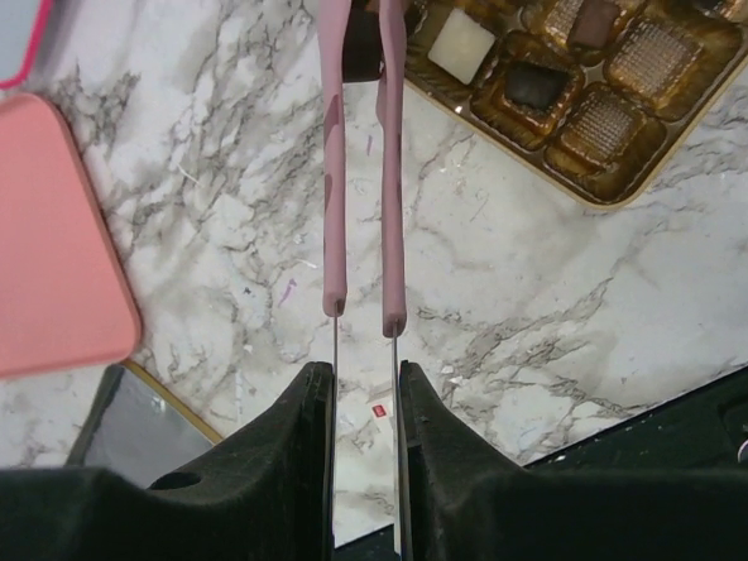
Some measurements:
(1) Suppose a robot drags the pink tray at pixel (14,296) a little to the right. Relative to the image, is that toward the centre or away from the centre?
Solution: toward the centre
(2) Would rotating the camera to the right push the dark chocolate at pixel (535,85) further from the centre of view?
Solution: no
